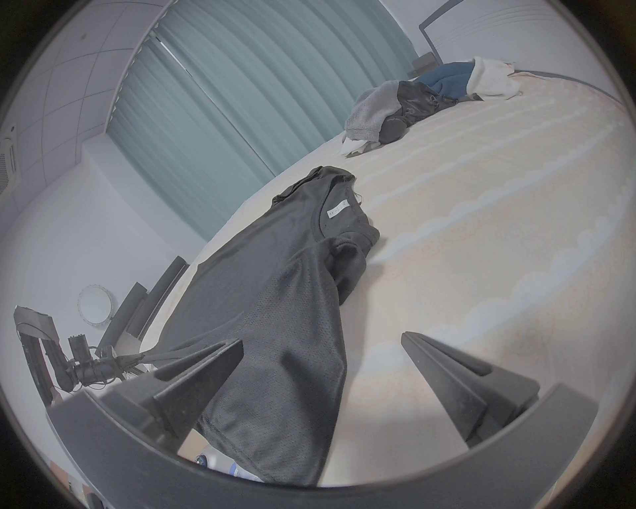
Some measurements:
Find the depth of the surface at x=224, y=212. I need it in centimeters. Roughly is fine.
~197 centimeters.

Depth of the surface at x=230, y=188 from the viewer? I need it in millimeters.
~1730 millimeters.

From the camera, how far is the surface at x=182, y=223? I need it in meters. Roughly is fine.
~2.01 meters.

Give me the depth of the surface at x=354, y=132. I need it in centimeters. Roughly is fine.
~32 centimeters.

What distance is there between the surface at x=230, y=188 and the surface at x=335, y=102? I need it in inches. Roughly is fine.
~54 inches.

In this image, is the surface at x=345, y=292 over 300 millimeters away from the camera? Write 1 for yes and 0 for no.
0

